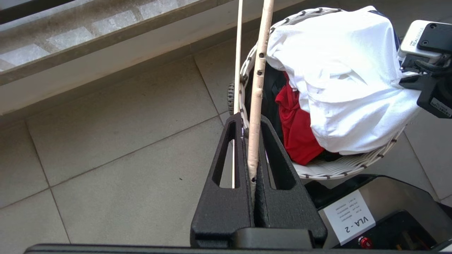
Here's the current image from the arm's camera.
<question>Where, left or right, would the red garment seen at (303, 148) be in a top-bottom flipped copy of the picture?</question>
<answer>right</answer>
<question>Left or right: which direction should I push the red garment seen at (303, 148) to widen its gap from the photo's centre line?</question>
<answer>right</answer>
